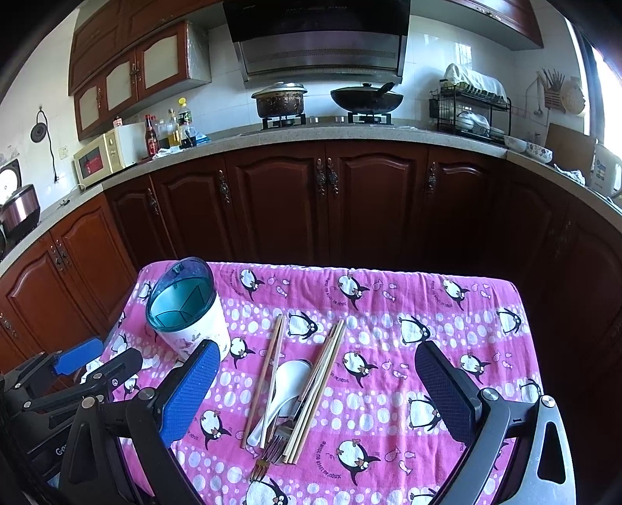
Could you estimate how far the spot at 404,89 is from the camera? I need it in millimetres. 993 mm
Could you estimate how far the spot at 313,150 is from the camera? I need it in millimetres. 798 mm
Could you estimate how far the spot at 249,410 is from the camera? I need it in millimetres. 286 mm
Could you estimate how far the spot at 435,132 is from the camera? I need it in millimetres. 718 mm
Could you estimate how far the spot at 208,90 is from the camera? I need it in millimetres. 1035 mm
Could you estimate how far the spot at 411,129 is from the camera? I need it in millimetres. 720 mm
